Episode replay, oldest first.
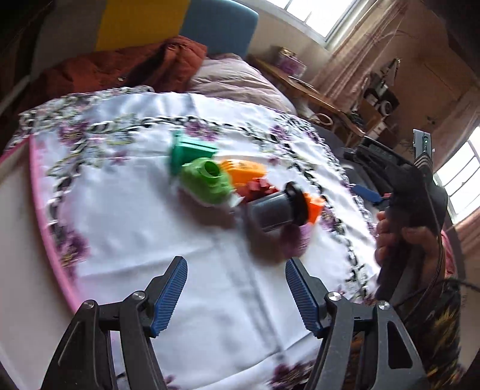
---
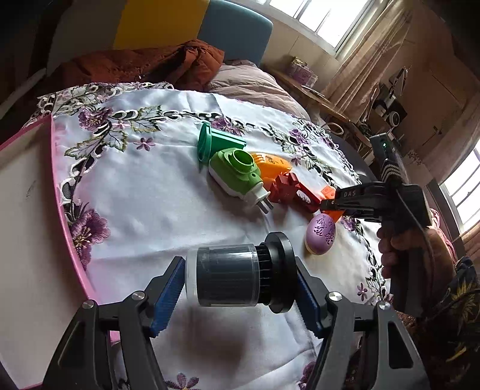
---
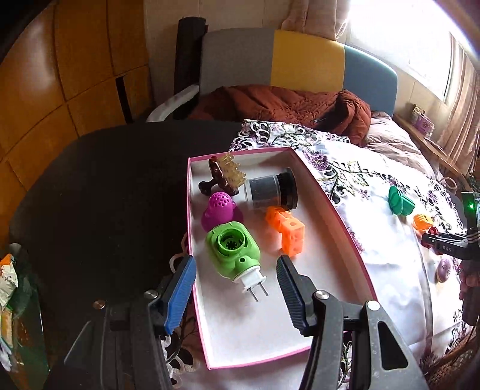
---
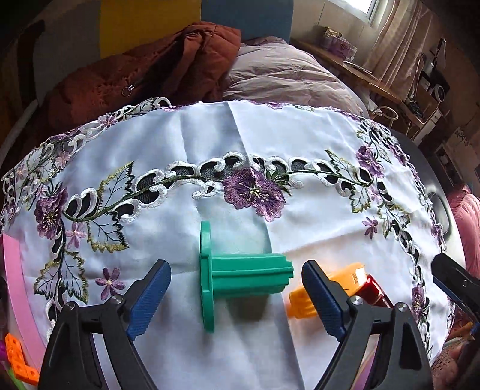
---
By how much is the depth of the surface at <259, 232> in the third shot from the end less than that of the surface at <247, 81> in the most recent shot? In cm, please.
13.3 centimetres.
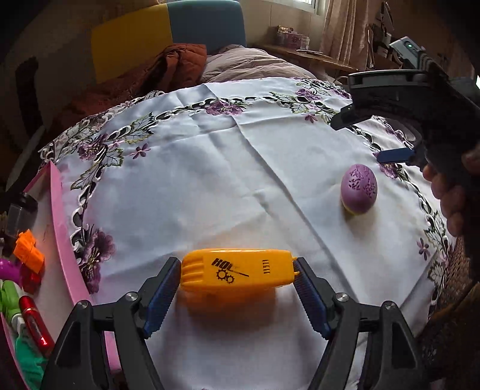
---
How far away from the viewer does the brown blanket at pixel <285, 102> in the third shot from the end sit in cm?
Roughly 65.5 centimetres.
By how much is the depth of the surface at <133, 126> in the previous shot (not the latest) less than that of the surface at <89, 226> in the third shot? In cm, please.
5.3 centimetres.
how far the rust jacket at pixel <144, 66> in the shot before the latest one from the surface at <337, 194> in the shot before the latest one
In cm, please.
Roughly 48.0 centimetres.
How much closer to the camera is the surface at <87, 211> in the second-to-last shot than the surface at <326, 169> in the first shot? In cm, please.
28.3 centimetres.
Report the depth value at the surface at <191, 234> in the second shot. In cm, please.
Roughly 17.0 centimetres.
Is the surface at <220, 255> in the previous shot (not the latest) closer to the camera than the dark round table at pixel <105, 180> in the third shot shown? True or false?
True.
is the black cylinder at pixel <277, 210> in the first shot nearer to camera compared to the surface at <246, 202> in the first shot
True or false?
True.
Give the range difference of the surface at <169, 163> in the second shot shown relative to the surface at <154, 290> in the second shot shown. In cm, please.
Roughly 13.2 centimetres.
